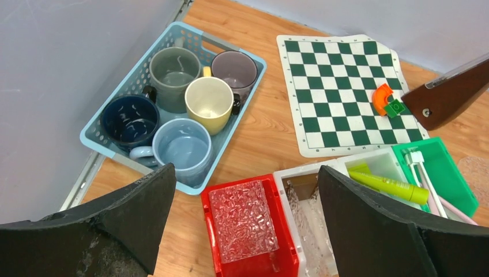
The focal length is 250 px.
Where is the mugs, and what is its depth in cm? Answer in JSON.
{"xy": [208, 104], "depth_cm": 47.0}
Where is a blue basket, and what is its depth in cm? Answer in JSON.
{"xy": [106, 141], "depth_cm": 39.7}
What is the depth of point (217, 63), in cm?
46.9
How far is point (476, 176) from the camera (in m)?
0.572
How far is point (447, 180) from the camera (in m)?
0.486
